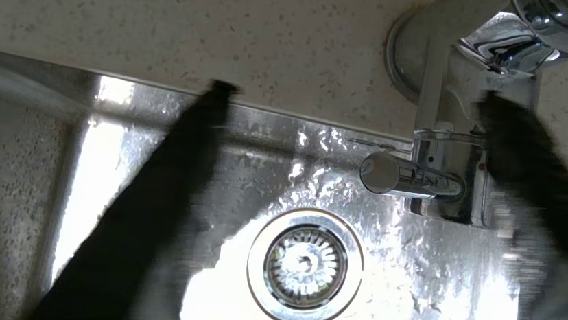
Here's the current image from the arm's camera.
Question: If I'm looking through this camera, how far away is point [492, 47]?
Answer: 15 centimeters

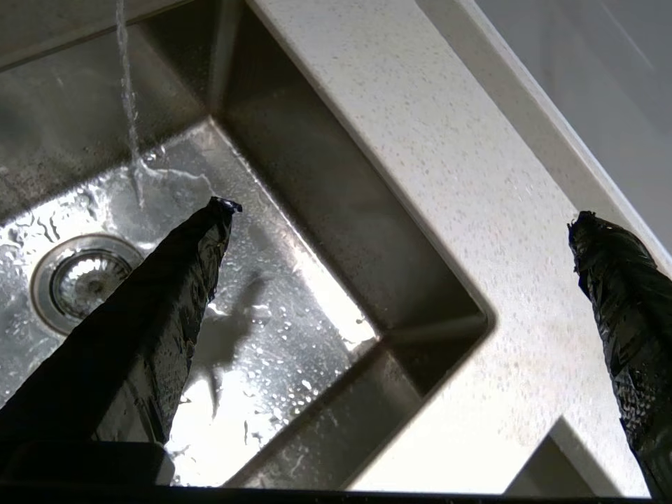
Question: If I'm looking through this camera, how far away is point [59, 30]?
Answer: 36 centimeters

